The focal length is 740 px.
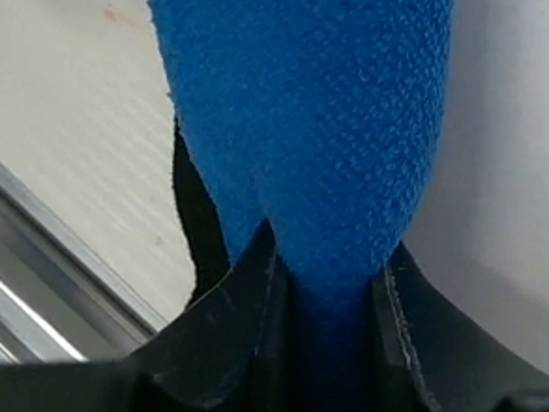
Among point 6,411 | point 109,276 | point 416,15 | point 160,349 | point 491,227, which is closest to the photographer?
point 6,411

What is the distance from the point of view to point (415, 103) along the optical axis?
11.6cm

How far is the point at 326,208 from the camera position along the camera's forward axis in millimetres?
115

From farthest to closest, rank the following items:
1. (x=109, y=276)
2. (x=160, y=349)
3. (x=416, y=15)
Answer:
1. (x=109, y=276)
2. (x=416, y=15)
3. (x=160, y=349)

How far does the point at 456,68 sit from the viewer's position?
5.39 inches

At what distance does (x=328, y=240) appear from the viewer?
11.5 centimetres

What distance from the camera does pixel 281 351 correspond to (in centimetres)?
9.7

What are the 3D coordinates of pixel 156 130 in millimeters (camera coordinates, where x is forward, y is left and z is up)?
(173, 27, 18)

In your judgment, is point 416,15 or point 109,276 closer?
point 416,15

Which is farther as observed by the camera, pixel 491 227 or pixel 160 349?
pixel 491 227

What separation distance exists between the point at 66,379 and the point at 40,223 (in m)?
0.171

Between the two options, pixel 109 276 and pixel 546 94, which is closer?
pixel 546 94

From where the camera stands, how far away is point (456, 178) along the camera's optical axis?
0.143m

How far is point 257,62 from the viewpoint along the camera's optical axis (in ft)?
0.387

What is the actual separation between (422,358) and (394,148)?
0.041 meters

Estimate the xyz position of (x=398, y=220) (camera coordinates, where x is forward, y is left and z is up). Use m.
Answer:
(0.118, -0.020, -0.002)

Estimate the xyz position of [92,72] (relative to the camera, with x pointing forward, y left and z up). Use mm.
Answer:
(176, 42, 32)

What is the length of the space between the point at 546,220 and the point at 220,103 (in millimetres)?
65

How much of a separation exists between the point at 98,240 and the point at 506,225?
0.102 metres

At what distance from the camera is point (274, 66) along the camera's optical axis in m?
0.116

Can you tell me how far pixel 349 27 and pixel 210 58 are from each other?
2.5 cm

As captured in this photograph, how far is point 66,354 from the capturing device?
0.204 meters

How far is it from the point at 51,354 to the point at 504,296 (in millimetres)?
123
